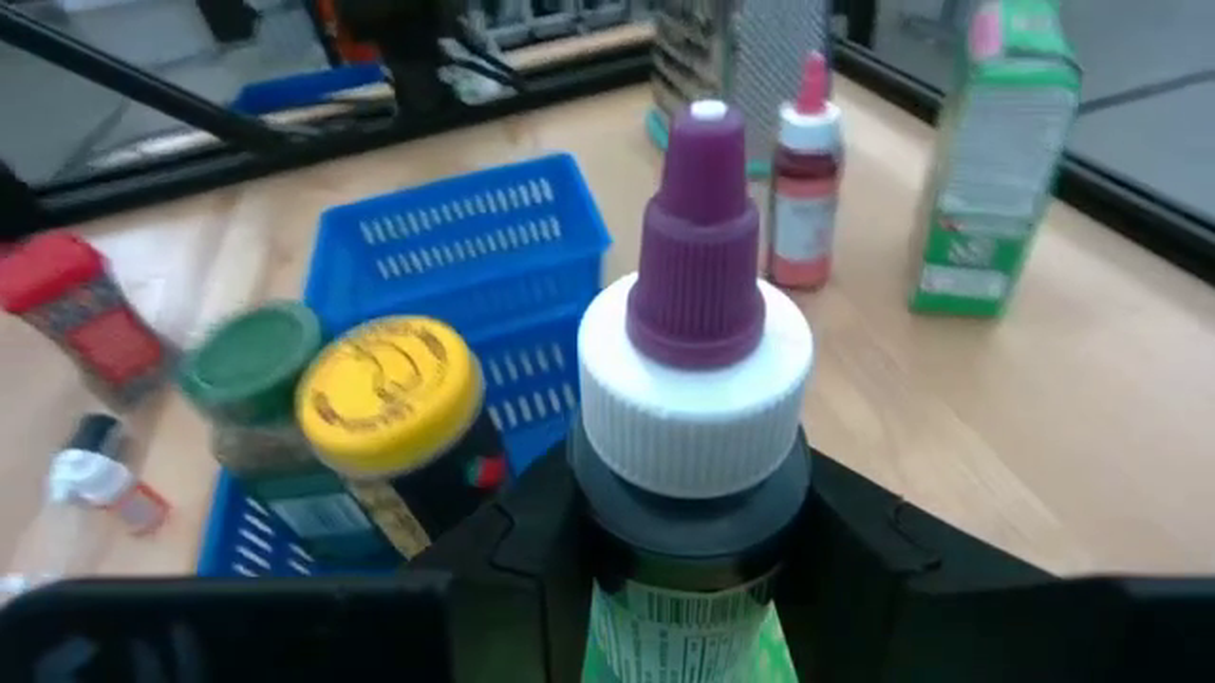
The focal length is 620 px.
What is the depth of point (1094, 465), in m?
0.238
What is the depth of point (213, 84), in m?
3.090
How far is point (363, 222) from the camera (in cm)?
36.8
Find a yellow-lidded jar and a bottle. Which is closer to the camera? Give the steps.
Yellow-lidded jar: at (390, 397), depth ≈ 16.3 cm
Bottle: at (807, 162), depth ≈ 28.8 cm
Compare the depths: 16.3 < 28.8
Closer: yellow-lidded jar
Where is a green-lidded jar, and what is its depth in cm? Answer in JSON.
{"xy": [242, 369], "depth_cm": 18.1}
